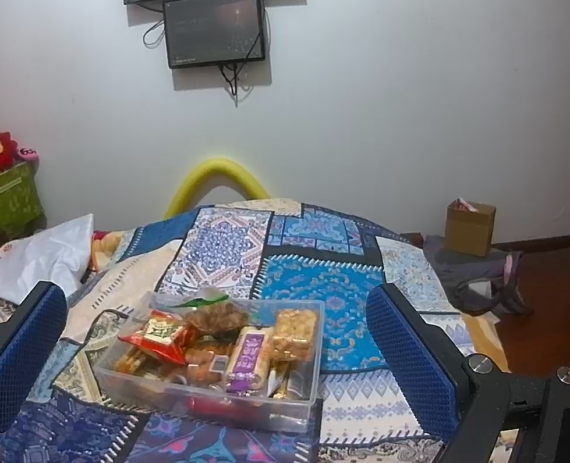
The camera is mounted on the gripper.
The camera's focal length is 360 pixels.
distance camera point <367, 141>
The camera is 143.8 cm from point <367, 141>.
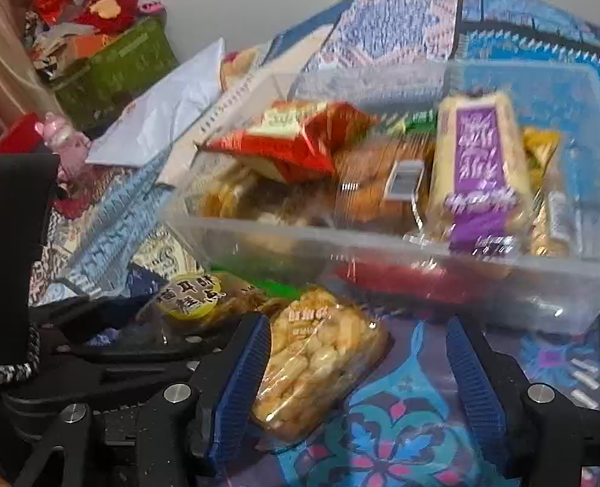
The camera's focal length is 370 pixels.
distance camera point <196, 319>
The camera is 16.7 cm from point <196, 319>.
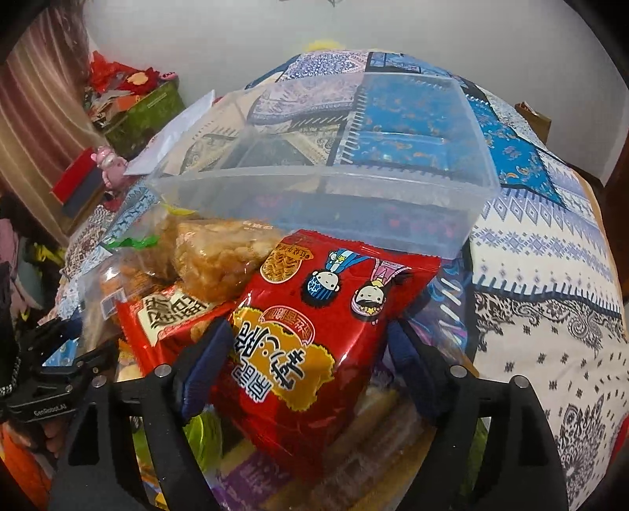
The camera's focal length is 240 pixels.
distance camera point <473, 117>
The camera is 11.1 cm from point <473, 117>.
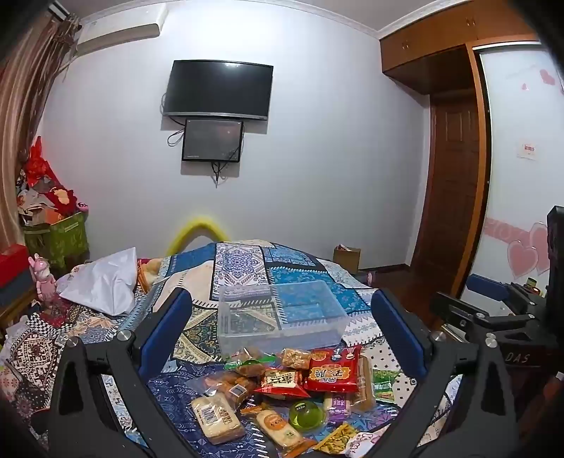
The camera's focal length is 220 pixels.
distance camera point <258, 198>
The camera is 152.7 cm from point <258, 198>.
